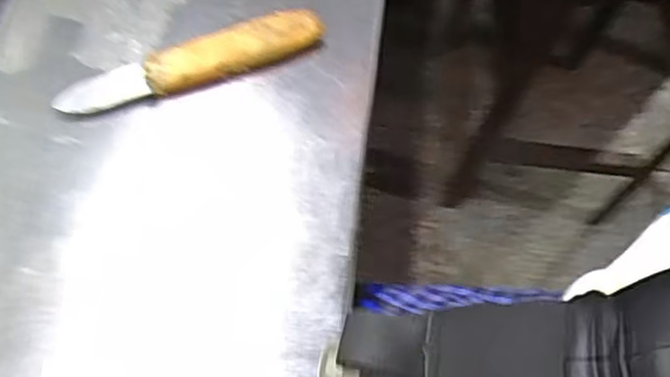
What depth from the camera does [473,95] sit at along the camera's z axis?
4.389 ft

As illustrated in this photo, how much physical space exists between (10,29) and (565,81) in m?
1.275

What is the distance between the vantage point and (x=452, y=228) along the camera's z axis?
3.948 feet

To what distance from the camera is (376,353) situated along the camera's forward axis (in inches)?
9.36

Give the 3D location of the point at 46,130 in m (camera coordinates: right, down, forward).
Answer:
(-0.163, -0.033, 0.358)

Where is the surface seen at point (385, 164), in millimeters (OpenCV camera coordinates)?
(88, -44, 1251)

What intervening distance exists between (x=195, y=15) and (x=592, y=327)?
0.300 metres

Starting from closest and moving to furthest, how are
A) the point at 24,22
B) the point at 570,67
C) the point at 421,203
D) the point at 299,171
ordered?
the point at 299,171 → the point at 24,22 → the point at 421,203 → the point at 570,67

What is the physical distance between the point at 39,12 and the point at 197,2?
0.101 m

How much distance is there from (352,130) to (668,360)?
0.218m

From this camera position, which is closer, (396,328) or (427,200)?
(396,328)

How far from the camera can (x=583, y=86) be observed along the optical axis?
1507 millimetres

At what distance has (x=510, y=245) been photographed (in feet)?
3.958

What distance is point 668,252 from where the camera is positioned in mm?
381

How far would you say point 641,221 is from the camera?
1.254m

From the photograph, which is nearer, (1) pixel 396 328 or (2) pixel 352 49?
(1) pixel 396 328

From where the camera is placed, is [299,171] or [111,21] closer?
[299,171]

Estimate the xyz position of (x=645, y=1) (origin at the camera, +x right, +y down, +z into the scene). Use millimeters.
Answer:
(596, -363, 1433)

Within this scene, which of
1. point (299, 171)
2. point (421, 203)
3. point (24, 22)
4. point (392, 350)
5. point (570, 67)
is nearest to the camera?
point (392, 350)

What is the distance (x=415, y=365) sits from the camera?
0.236 metres

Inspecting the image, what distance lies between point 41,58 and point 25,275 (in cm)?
14.4

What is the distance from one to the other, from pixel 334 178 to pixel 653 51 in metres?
1.341

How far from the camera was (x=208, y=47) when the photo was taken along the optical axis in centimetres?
39.2
